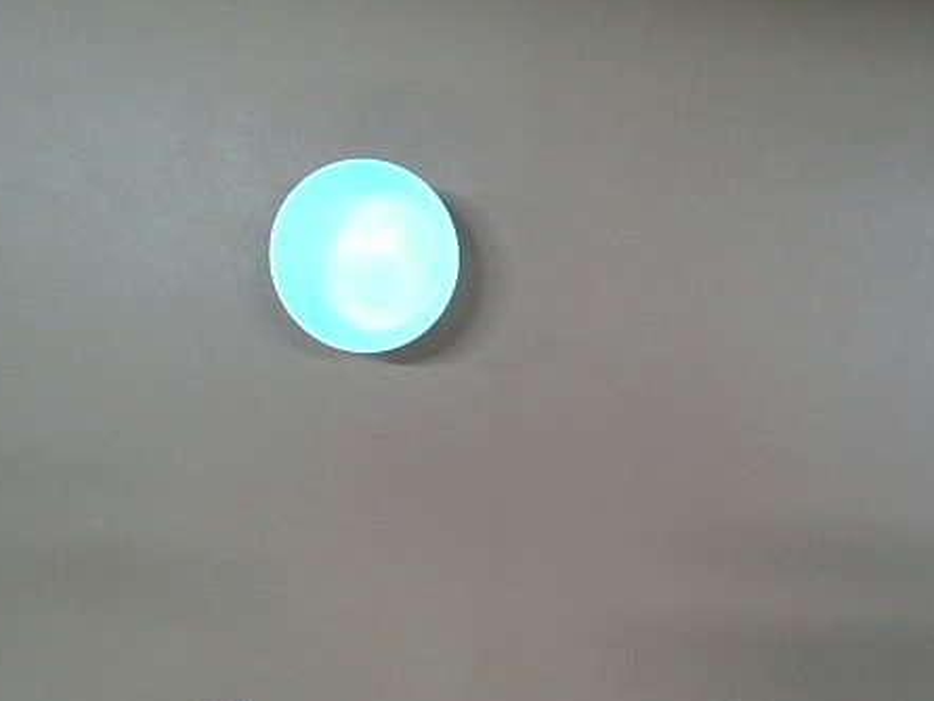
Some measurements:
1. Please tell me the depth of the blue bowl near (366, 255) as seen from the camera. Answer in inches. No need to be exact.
Approx. 21 in.
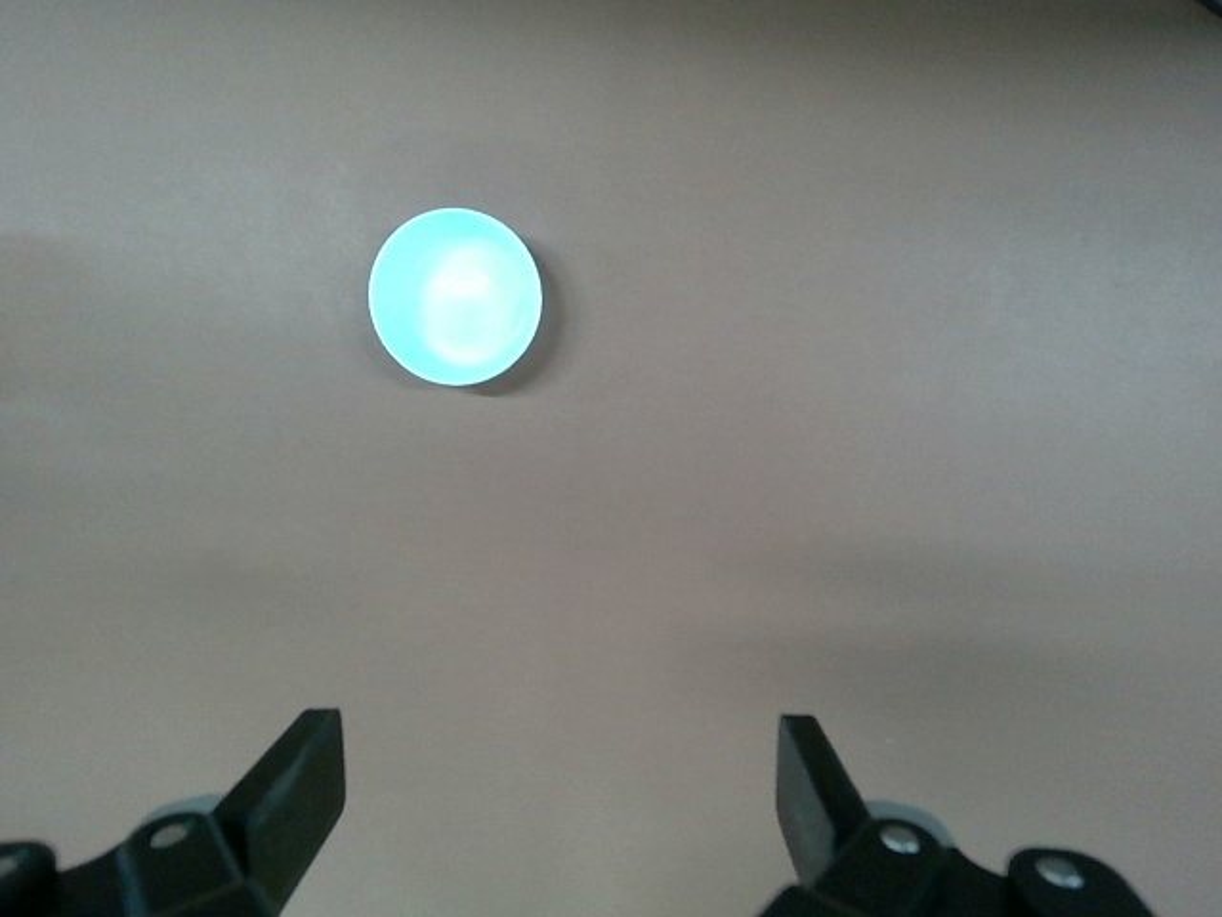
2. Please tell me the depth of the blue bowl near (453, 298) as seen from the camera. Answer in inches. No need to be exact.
Approx. 21 in.
